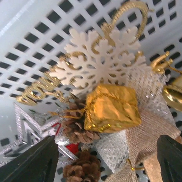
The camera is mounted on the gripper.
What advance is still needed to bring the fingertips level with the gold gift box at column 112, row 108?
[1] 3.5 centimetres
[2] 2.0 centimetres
2
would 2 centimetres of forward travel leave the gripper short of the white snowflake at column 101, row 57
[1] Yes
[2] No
1
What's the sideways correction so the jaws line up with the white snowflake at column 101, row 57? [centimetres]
0.5 centimetres left
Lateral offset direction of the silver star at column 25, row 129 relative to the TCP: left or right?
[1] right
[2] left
2
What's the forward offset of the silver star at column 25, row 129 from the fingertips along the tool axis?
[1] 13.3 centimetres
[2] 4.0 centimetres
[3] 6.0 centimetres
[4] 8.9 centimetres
2
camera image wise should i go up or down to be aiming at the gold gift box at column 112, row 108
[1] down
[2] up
2
